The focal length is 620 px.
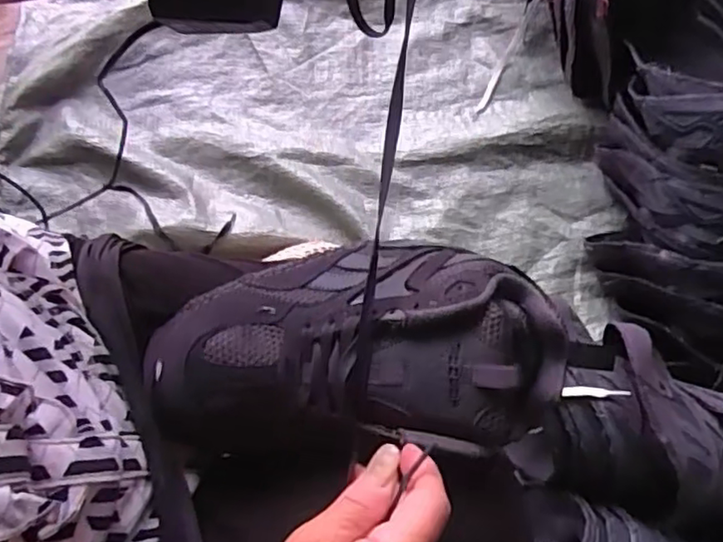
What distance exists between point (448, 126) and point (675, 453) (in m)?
0.492

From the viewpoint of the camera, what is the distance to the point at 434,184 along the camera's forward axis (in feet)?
2.752

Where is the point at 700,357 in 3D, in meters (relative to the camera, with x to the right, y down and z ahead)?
(0.387, 0.099, 0.711)

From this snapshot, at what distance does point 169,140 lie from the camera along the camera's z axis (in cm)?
84.8

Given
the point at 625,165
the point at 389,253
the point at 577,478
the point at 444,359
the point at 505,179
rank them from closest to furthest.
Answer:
the point at 444,359 → the point at 389,253 → the point at 577,478 → the point at 625,165 → the point at 505,179

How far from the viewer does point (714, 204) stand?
0.662m

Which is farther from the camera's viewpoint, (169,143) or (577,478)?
(169,143)

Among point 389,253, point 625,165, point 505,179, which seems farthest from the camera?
point 505,179

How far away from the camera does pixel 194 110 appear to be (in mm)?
859

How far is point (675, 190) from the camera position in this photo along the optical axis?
68.3cm

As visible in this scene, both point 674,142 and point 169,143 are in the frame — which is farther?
point 169,143

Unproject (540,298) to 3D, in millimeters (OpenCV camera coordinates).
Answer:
(107, 17, 370)

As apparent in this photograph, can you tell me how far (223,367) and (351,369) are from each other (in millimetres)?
71

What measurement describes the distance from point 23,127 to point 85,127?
0.269 feet

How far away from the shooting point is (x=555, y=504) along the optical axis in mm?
677

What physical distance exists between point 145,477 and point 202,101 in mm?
617

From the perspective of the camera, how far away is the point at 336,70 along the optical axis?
880mm

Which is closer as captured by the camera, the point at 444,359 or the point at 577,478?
the point at 444,359

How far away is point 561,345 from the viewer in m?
0.370

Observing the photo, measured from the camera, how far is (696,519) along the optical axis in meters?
0.642

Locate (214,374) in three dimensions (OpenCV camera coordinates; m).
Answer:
(-0.081, 0.057, 0.344)

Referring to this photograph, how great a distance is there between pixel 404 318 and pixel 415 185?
521 millimetres

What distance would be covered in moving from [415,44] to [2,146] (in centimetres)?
58.0
